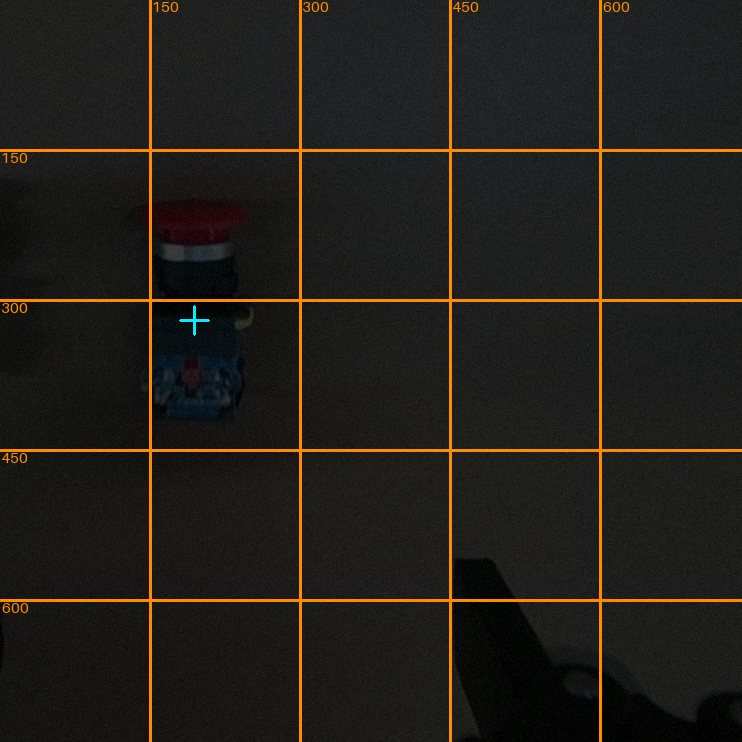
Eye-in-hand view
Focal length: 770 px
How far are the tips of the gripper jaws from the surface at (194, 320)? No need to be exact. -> around 5 inches
